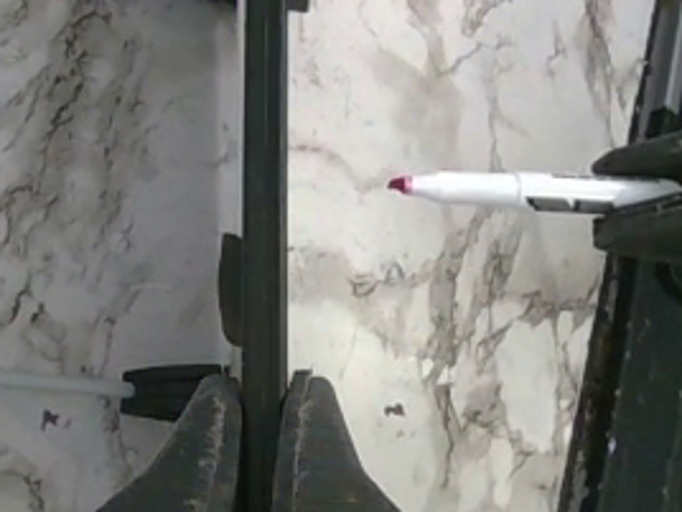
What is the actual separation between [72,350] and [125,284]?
0.030 meters

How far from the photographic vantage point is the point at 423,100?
46.5 cm

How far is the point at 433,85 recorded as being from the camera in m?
0.473

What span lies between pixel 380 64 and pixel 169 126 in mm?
112

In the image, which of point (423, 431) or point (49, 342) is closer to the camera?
point (49, 342)

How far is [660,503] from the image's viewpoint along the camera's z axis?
1.620ft

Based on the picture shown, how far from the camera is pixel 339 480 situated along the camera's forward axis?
104mm

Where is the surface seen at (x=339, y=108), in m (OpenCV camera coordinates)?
(-0.001, -0.058, 0.432)

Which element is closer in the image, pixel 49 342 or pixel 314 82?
pixel 49 342

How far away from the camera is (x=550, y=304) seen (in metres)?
0.484

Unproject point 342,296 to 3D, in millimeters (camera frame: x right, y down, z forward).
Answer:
(0, 15, 405)

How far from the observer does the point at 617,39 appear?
583 millimetres

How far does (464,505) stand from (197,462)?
323 millimetres

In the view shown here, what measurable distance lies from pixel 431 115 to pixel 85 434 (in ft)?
0.697

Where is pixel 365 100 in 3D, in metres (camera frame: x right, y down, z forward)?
(0.009, -0.062, 0.443)

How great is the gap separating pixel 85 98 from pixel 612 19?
32.8 cm

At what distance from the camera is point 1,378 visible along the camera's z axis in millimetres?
310

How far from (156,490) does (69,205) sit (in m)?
0.255

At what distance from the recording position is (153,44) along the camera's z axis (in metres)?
0.383

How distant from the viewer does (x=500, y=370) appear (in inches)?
17.72
